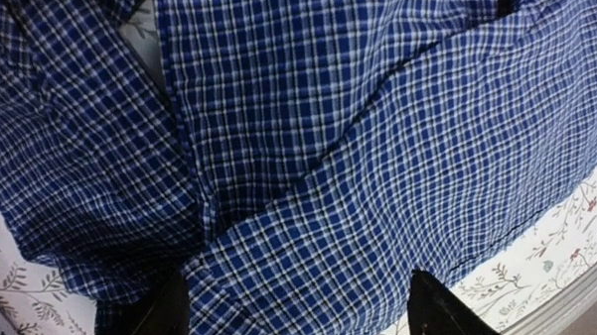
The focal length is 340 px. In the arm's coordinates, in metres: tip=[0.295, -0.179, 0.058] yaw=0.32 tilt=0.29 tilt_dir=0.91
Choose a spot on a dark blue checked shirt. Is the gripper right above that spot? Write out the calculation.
Dark blue checked shirt: pixel (390, 58)
Going straight down, the gripper lands at: (279, 234)
Offset right in the image ≈ 0.050 m
Offset up in the image ≈ 0.062 m
Image right, in the arm's axes = (cos(yaw), sin(yaw)) = (cos(0.32), sin(0.32)) = (0.949, 0.315)
Image up, in the arm's axes = (-sin(yaw), cos(yaw)) = (-0.315, 0.949)
Move = offset right × image right + offset up × image up = 0.050 × (0.949, 0.315) + 0.062 × (-0.315, 0.949) = (0.028, 0.075) m
Target = tip + move = (0.295, -0.179) + (0.028, 0.075) = (0.323, -0.104) m
Length of the move = √(0.028² + 0.075²) = 0.080 m
Lined up (within 0.02 m)? 0.080 ≥ 0.02, so no
